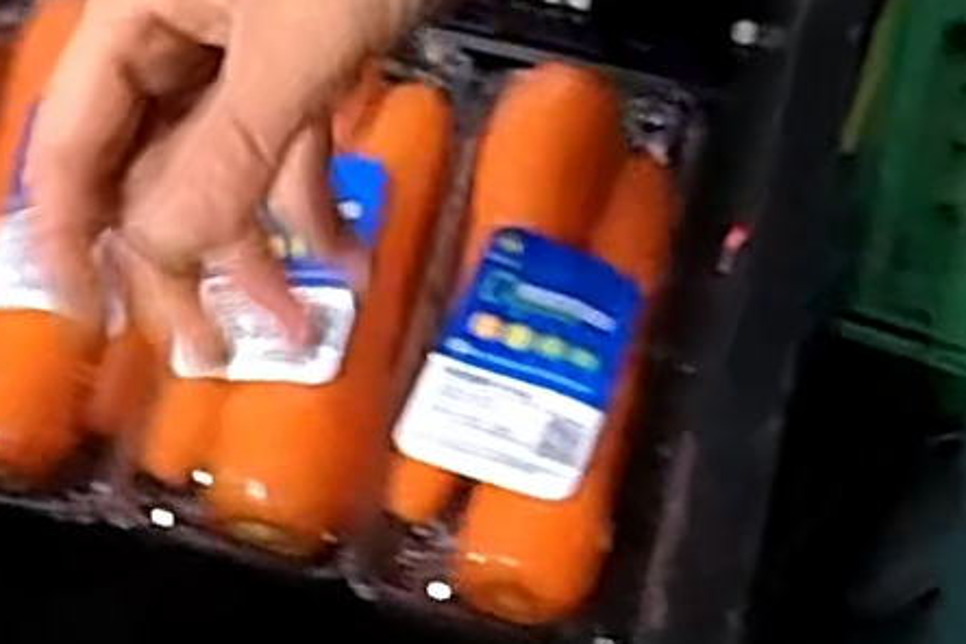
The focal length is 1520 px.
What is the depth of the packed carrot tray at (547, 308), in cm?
55.0
